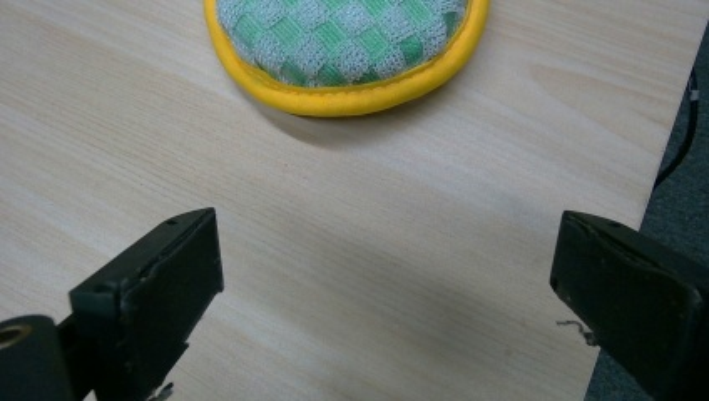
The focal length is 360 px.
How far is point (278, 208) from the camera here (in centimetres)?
14.7

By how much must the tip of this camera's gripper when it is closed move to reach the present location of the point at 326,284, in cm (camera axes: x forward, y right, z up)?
(2.6, -1.9, -2.6)

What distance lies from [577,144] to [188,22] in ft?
0.593

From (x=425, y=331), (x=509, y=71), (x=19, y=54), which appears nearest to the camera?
(x=425, y=331)

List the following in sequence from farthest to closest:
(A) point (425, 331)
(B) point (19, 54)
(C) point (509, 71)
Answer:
(B) point (19, 54) → (C) point (509, 71) → (A) point (425, 331)

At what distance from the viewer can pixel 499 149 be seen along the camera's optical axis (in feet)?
0.477

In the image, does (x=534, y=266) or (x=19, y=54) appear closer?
(x=534, y=266)

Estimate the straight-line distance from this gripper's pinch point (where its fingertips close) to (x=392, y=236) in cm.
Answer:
3.0

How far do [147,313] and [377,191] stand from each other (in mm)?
96

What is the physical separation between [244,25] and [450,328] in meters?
0.135

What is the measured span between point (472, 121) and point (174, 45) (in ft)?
0.458

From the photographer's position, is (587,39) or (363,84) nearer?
(363,84)

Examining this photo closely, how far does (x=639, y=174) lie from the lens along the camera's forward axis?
13.9 centimetres

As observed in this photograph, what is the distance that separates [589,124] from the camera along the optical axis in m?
0.145

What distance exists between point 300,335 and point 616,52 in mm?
173

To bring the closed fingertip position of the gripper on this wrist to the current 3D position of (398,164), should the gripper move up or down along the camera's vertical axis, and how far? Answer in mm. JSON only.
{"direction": "up", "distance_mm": 21}

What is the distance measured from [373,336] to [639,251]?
0.090 m

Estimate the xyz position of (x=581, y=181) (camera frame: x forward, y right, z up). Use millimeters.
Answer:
(140, 88, 7)

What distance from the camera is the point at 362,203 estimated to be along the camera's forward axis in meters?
0.145

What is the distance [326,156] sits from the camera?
5.91 inches

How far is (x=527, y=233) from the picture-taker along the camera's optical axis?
0.137 m

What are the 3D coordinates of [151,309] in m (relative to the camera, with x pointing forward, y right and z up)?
(0.064, -0.036, -0.019)

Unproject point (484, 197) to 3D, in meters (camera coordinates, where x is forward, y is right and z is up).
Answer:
(0.141, 0.051, 0.001)

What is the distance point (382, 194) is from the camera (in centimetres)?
14.5

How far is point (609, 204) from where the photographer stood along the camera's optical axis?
0.451 ft

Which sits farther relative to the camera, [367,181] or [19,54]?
[19,54]

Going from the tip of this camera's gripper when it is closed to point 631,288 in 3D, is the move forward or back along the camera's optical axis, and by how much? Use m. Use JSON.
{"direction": "back", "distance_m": 0.045}
